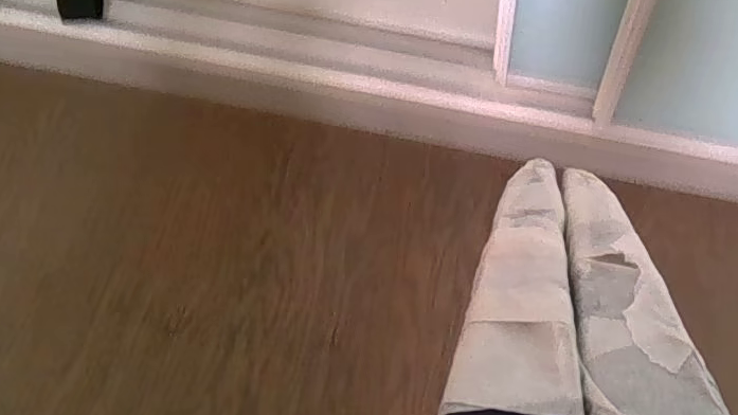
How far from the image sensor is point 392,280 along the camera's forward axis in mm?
778

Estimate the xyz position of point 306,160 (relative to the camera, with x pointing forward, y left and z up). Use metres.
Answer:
(0.856, 0.070, 0.056)

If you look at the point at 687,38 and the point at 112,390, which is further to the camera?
the point at 112,390

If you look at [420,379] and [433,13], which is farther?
[433,13]

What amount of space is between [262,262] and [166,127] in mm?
221

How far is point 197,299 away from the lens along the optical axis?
0.79 metres

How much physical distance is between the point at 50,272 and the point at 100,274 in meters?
0.05

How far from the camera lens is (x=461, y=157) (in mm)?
841

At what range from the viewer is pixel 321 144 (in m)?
0.86

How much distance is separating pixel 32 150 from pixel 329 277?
393mm

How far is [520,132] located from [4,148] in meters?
0.61

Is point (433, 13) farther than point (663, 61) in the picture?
Yes

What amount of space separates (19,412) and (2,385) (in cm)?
3.5

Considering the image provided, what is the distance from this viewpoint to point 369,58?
826mm

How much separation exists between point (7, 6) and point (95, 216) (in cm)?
28.0

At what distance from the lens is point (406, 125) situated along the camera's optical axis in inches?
33.12

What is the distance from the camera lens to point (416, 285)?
2.535 ft

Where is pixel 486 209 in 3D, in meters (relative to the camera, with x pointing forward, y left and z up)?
(0.796, -0.141, -0.002)

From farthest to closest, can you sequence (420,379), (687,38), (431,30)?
1. (431,30)
2. (420,379)
3. (687,38)

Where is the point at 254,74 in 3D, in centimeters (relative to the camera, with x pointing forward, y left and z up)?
(84.3, 12.8, 15.6)

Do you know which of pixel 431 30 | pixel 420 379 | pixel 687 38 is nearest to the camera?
pixel 687 38

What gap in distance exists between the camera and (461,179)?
0.83 m

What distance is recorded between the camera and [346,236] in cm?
80.7
